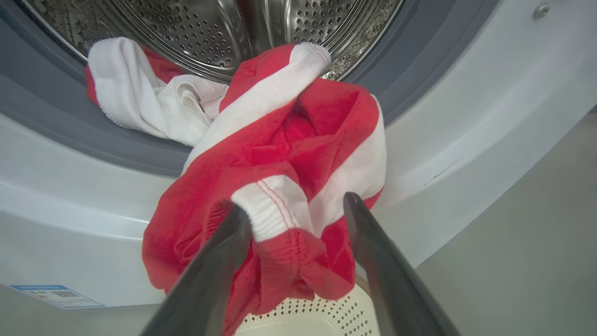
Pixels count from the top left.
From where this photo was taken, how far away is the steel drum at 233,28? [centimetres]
41 centimetres

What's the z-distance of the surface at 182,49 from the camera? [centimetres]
42 centimetres

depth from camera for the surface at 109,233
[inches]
8 inches

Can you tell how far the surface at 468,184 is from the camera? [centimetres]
22 centimetres

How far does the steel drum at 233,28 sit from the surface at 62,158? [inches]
14 inches

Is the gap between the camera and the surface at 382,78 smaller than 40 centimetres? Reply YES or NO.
YES

